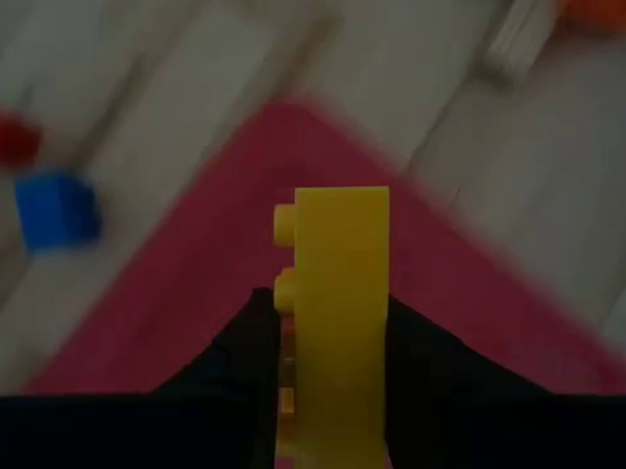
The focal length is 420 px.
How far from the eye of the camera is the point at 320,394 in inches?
3.38

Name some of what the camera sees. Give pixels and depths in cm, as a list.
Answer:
- yellow brick [339, 313]: 8.6 cm

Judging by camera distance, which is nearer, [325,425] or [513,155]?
[325,425]

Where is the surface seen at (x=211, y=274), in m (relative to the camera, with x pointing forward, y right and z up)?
(0.217, -0.053, -0.021)

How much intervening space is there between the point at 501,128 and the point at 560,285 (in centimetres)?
9.2

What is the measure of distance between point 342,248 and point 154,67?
177mm

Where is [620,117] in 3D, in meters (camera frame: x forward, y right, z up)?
(0.240, 0.168, 0.064)

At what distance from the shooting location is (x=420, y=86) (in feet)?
0.748

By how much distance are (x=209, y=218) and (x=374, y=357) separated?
14.9 centimetres

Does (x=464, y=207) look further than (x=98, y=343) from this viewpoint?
Yes

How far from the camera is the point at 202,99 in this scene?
0.707 feet

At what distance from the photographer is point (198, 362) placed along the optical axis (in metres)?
0.065

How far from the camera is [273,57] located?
21.9cm

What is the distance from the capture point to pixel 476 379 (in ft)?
0.208

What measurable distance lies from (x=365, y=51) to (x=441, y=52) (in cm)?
4.1

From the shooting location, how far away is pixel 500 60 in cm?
21.7

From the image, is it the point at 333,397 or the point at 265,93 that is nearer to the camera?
the point at 333,397

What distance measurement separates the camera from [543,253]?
237 mm
